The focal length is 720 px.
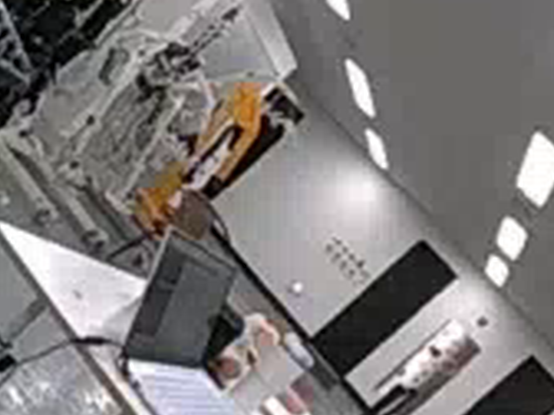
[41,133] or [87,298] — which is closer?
[87,298]

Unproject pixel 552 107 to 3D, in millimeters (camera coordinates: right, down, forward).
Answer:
(1697, -615, 4446)

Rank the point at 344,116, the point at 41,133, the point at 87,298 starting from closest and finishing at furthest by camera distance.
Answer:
the point at 87,298 < the point at 41,133 < the point at 344,116

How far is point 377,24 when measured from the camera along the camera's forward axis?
5.945 meters

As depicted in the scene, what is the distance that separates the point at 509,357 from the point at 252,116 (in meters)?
4.906

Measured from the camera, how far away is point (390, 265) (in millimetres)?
9090

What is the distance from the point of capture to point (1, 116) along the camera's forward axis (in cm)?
340.4

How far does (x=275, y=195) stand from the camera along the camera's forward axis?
9.052 meters

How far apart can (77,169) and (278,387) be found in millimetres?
4109

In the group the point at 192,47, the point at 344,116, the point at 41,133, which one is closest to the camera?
the point at 192,47

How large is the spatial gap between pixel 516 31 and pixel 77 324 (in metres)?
3.666

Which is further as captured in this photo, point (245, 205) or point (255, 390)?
point (245, 205)

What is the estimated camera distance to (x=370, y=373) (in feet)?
29.828

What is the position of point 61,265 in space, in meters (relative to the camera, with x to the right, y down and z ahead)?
(-0.393, 0.107, 1.303)

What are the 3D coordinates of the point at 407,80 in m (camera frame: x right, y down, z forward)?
(1.125, -1.086, 6.273)

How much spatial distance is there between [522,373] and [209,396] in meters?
8.531

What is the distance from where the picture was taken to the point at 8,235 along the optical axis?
1219 mm

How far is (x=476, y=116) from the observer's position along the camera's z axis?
5602mm

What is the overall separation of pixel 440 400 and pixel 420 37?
5366mm

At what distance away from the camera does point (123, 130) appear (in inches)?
215.83

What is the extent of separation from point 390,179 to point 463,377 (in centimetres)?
272.0

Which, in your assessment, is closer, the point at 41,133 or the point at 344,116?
the point at 41,133

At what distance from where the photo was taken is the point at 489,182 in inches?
254.68
